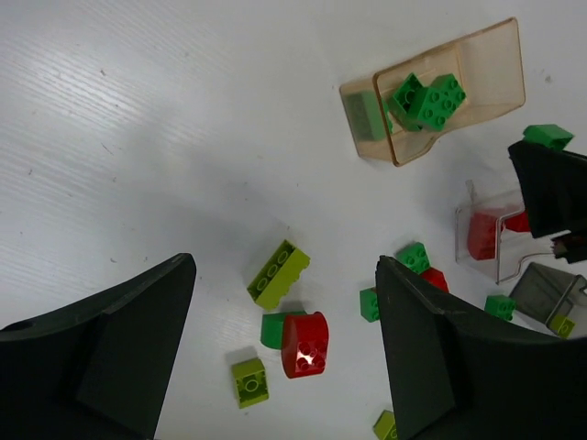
[INFO] the tan container estimated length (inches): 6.6
[INFO] the red curved lego at 304,347 camera range (inches): 12.7
